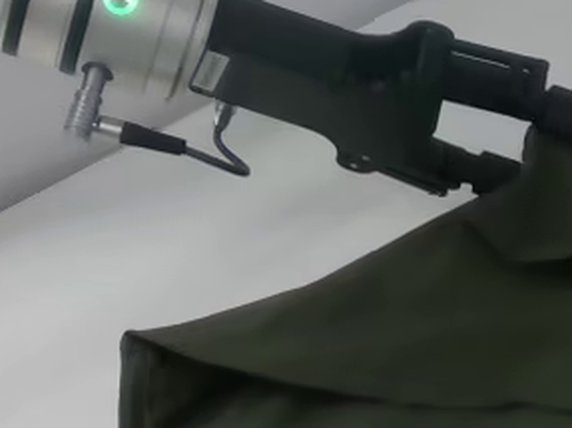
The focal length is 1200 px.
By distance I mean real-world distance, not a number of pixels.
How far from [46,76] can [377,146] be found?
1.256ft

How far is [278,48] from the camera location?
1.639ft

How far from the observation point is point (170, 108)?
34.31 inches

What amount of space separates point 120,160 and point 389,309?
0.363 metres

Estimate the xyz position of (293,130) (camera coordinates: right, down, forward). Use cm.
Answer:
(0.5, -5.2, 75.3)

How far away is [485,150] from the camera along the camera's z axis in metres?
0.624

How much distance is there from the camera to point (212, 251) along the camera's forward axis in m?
0.642

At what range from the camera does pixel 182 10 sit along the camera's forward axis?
490 mm

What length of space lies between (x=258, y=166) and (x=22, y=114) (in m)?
0.207

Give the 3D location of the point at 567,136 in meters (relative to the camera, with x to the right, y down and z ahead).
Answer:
(0.127, -0.035, 0.550)

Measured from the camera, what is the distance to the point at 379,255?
54.0cm

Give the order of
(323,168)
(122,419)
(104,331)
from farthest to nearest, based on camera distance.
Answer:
(323,168) → (104,331) → (122,419)

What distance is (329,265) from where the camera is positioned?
579 mm

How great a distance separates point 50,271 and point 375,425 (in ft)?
1.003

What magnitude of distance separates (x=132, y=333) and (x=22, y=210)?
0.335 m

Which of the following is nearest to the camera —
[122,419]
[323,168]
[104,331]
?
[122,419]

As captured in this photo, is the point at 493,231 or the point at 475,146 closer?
the point at 493,231

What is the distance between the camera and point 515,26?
0.761 metres

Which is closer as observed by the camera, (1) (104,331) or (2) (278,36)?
(2) (278,36)

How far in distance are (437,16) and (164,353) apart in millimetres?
419

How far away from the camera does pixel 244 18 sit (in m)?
0.499

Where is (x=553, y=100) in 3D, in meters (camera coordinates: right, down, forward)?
(0.118, -0.050, 0.536)

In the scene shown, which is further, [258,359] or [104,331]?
[104,331]
